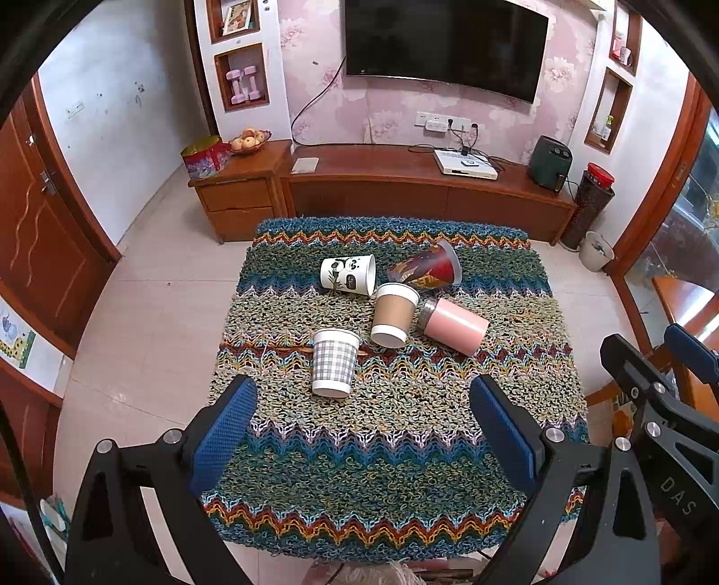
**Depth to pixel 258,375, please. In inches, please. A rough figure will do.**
16 in

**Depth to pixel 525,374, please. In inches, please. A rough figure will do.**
16 in

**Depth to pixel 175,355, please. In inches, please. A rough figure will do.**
43 in

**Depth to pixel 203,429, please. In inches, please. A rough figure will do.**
3 in

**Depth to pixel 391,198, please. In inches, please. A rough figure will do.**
54 in

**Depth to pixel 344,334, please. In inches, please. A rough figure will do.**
15 in

